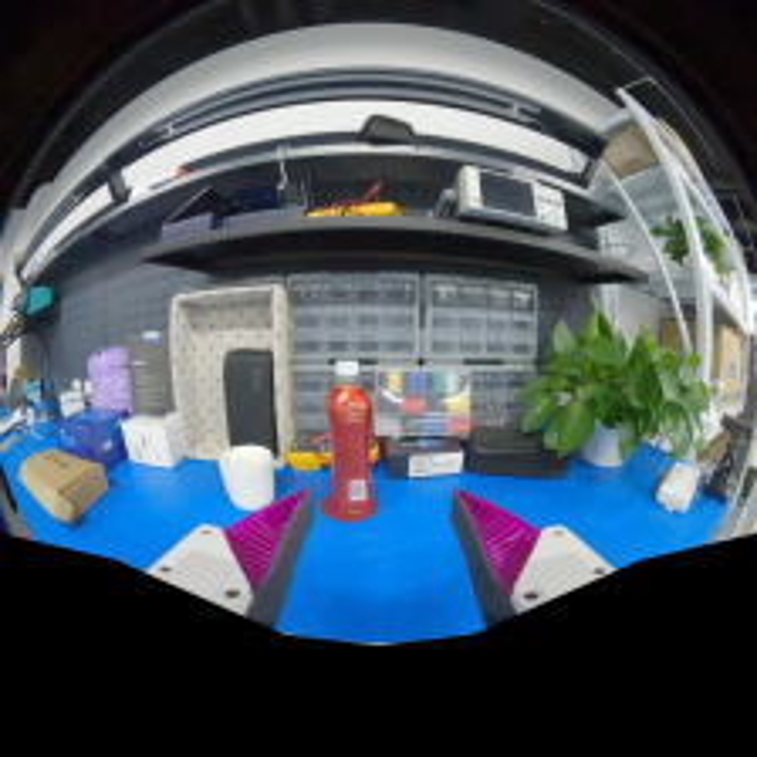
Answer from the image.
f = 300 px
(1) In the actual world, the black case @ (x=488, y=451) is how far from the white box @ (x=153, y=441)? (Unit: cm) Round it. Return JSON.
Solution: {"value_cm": 67}
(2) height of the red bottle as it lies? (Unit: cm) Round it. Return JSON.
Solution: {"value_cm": 22}
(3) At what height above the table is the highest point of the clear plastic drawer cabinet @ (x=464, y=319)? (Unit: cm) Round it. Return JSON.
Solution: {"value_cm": 37}
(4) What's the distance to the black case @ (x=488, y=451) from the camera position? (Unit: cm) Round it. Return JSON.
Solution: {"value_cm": 50}
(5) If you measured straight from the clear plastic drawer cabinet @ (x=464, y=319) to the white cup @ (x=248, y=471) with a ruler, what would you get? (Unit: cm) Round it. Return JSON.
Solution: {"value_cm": 51}
